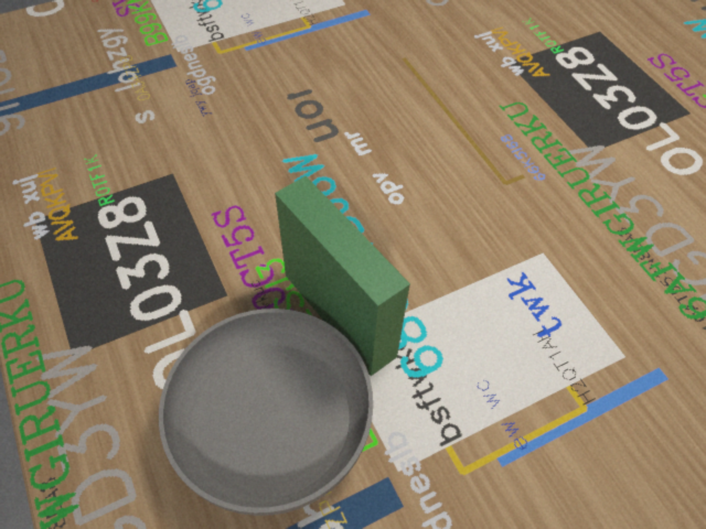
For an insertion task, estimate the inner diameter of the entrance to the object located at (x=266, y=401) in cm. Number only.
10.7
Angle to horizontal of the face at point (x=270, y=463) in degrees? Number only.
0
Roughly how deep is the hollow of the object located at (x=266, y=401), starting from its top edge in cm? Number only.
2.3
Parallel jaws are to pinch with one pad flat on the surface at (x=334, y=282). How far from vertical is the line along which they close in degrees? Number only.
90
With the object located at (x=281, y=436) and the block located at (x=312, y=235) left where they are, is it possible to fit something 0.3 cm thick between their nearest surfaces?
yep
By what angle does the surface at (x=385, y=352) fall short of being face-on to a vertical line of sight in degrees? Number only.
90
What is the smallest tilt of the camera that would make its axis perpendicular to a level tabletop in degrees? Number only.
34
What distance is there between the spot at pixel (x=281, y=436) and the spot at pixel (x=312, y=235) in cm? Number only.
11.2
